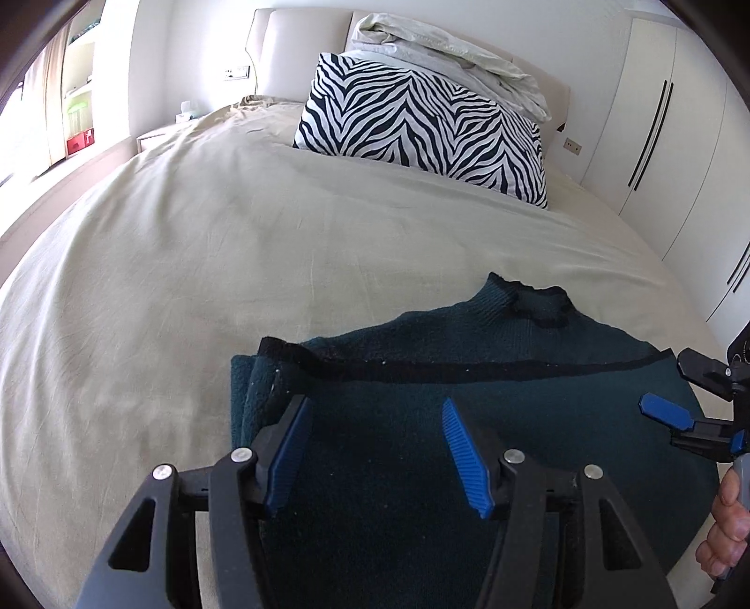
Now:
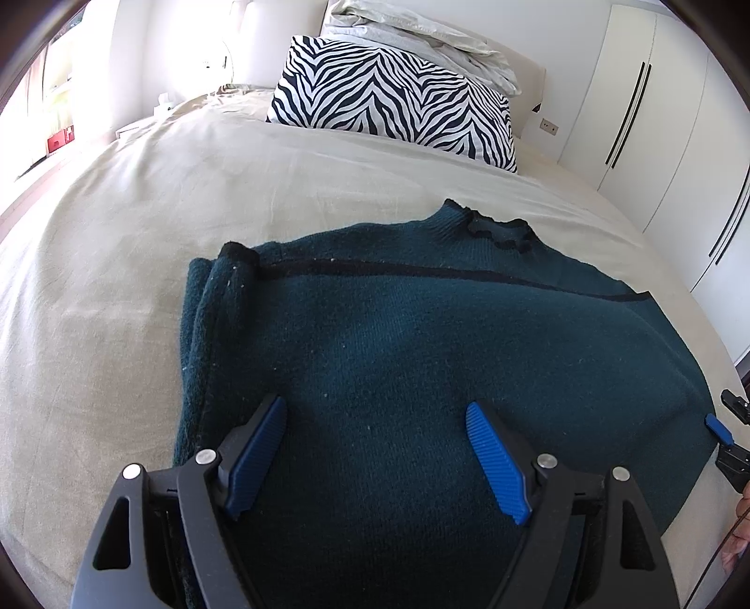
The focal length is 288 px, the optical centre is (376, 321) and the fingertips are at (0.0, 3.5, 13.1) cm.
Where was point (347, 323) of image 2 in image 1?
[403, 431]
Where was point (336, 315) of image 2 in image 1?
[392, 423]
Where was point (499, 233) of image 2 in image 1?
[539, 306]
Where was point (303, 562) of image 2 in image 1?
out of view
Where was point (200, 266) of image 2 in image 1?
[242, 365]
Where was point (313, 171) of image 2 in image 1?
[350, 227]
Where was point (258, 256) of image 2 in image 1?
[304, 352]
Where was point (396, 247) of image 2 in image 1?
[444, 340]
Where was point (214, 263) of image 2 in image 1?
[254, 362]
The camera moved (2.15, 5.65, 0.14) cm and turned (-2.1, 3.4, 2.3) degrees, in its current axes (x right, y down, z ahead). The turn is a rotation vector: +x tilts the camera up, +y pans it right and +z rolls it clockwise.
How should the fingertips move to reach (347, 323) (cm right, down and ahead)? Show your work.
In image 1: (403, 431)
Lens distortion: too large to triangulate
Estimated depth ≈ 13.8 cm
Right of the camera = (x − centre x) × depth / focal length = (347 − 376) × 13.8 / 288 = -1.4 cm
Down from the camera = (y − centre y) × depth / focal length = (323 − 321) × 13.8 / 288 = 0.1 cm
Offset = (right, down, depth) − fingertips = (-1.4, 0.1, 13.8) − (0.0, 3.5, 13.1) = (-1.4, -3.4, 0.7) cm
If I closed now, would that point be between the fingertips? no
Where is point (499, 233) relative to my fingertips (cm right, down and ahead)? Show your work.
In image 1: (539, 306)
Lens distortion: too large to triangulate
Estimated depth ≈ 24.7 cm
Right of the camera ≈ 11.8 cm
Down from the camera ≈ -8.4 cm
Offset = (right, down, depth) − fingertips = (11.8, -8.4, 24.7) − (0.0, 3.5, 13.1) = (11.8, -11.9, 11.6) cm
If I closed now, would that point be between the fingertips? no
